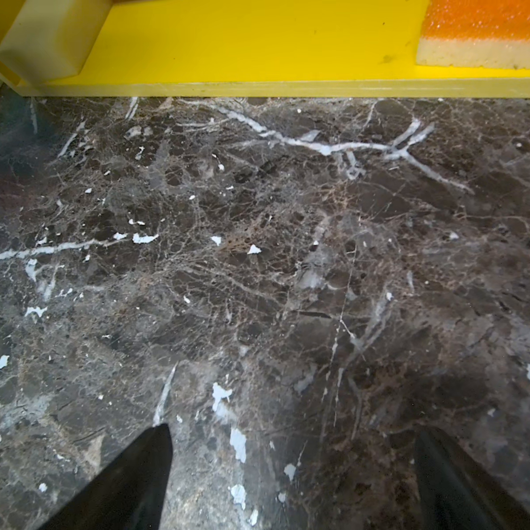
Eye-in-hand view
(1) If you ran a tape measure from the lens to each object, which of the orange-yellow sponge near (492, 34) or the yellow sponge near (51, 37) would give the larger reading?
Solution: the yellow sponge
(2) If only the right half of the picture were blacked out, would the yellow sponge near (51, 37) be mostly blacked out too?
Solution: no
(3) To line up the gripper with the orange-yellow sponge near (492, 34), which way, left or right, should the gripper be moved in the camera's view?
Solution: right
(4) Which is nearer the left edge of the frame, the yellow sponge near (51, 37) or the orange-yellow sponge near (492, 34)?
Solution: the yellow sponge
